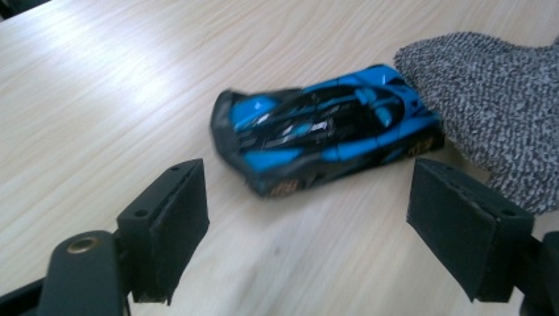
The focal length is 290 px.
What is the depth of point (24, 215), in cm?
17.2
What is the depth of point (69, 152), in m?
0.20
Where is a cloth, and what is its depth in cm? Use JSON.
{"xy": [487, 92], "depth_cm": 12.7}
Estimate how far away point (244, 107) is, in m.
0.17
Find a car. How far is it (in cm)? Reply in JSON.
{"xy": [326, 134], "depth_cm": 16.4}
